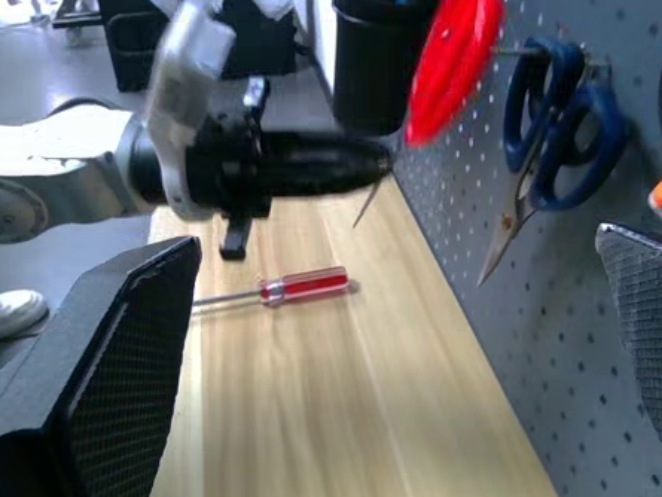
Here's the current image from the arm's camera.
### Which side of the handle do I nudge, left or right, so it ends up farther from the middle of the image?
left

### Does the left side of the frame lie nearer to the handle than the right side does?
no

